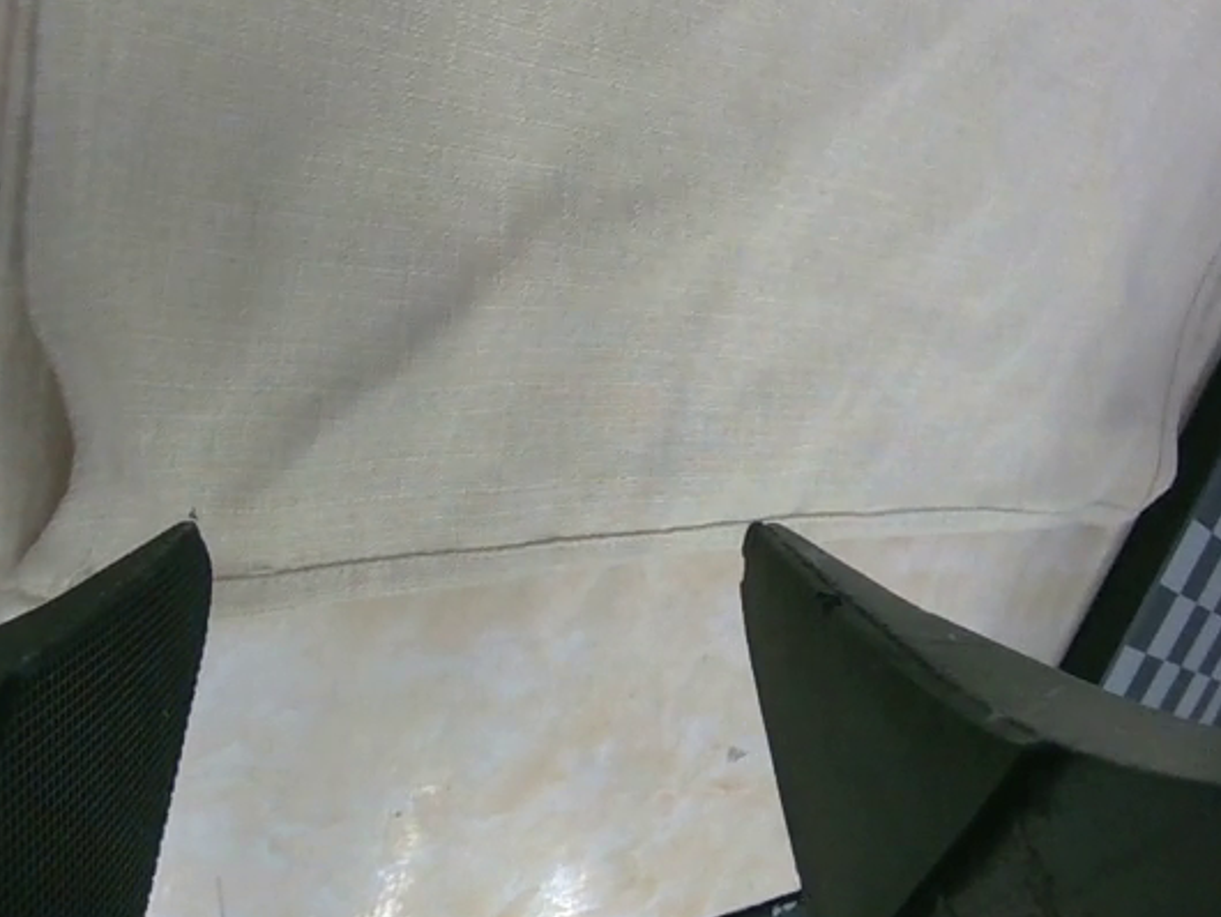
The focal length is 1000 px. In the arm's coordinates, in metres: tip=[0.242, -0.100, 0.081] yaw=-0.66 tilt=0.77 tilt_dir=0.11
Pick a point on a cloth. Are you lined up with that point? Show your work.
Cloth: at (607, 213)
Going straight down, the gripper lands at: (280, 417)
Gap right in the image ≈ 0.083 m
Gap up in the image ≈ 0.034 m
Image right, in the arm's axes = (cos(yaw), sin(yaw)) = (cos(-0.66), sin(-0.66)) = (0.790, -0.613)
Image up, in the arm's axes = (-sin(yaw), cos(yaw)) = (0.613, 0.790)
Move = gap right · image right + gap up · image up = 0.083 · (0.790, -0.613) + 0.034 · (0.613, 0.790) = (0.086, -0.024) m
New position = tip + move = (0.242, -0.100) + (0.086, -0.024) = (0.328, -0.124) m
Distance to move = √(0.086² + (-0.024)²) = 0.089 m
Lined up (within 0.02 m)? 0.089 ≥ 0.02, so no
